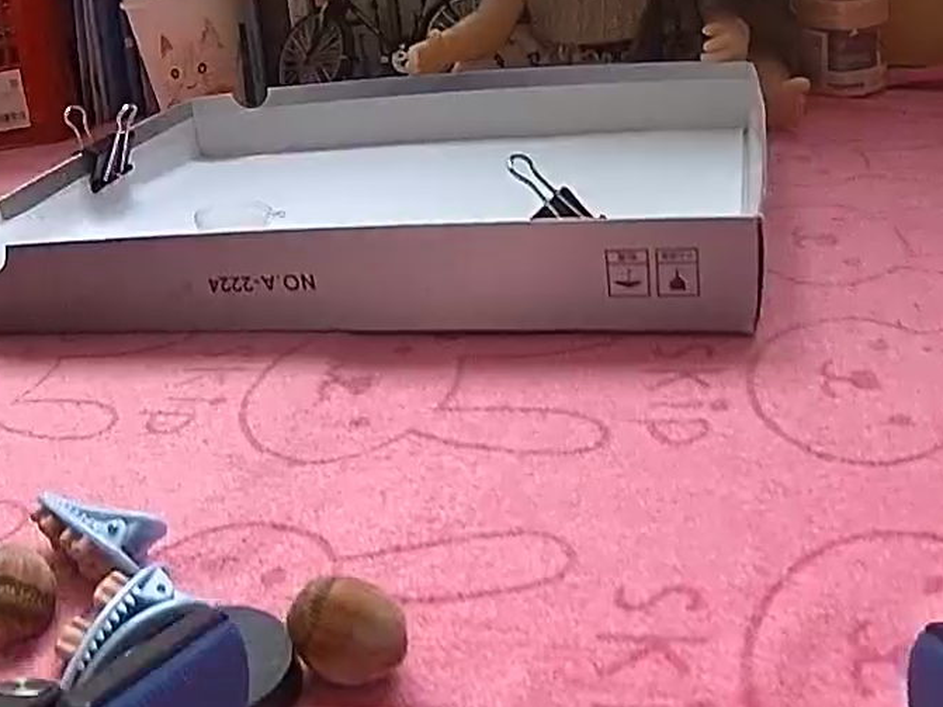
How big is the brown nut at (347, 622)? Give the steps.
True span ≈ 2.0 cm
Edges: (347, 576), (347, 686)
Span in pixels = 686 - 576 = 110 px
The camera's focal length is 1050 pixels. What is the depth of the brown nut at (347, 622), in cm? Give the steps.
Depth = focal length · true span / span in pixels = 1050 · 2.0 / 110 = 19.1 cm
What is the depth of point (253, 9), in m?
0.66
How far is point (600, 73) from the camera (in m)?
0.50
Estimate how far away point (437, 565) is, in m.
0.22
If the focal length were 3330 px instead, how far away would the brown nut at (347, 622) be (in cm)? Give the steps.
Depth = focal length · true span / span in pixels = 3330 · 2.0 / 110 = 60.5 cm
